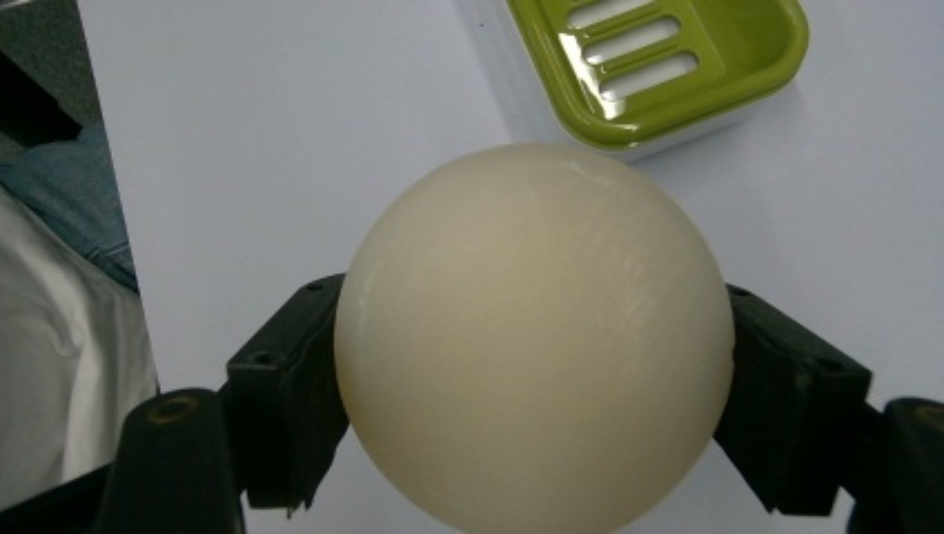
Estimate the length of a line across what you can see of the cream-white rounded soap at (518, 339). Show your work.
Physical span ≈ 6.4 cm
Opposite edges: (337, 339), (731, 339)
Span in pixels = 731 − 337 = 394 px
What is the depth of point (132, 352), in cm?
30.0
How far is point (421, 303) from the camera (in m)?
0.072
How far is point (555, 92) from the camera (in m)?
0.170
